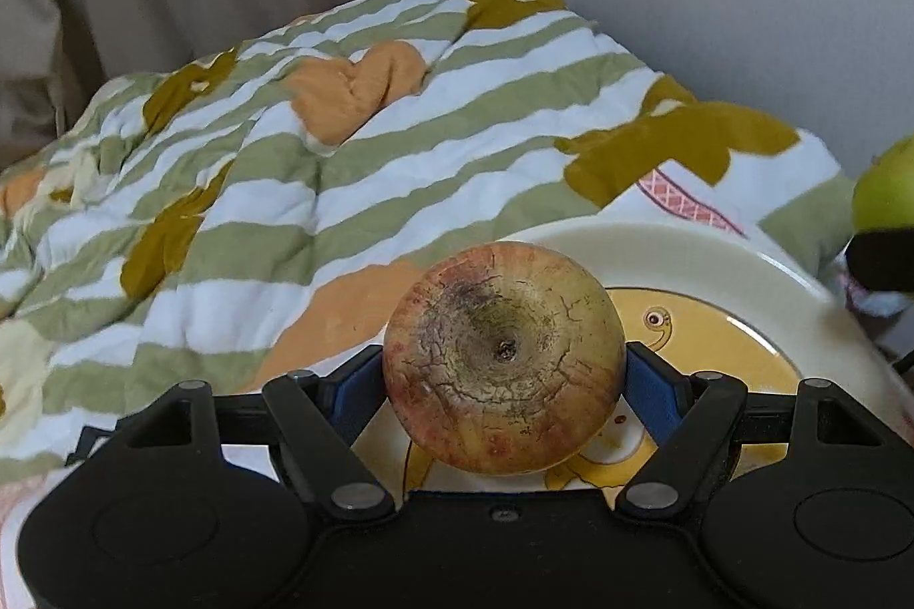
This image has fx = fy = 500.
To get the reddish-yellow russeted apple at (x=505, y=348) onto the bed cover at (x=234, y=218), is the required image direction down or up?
up
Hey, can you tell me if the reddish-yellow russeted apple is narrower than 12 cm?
Yes
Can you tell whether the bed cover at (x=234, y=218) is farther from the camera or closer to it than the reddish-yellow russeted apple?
farther
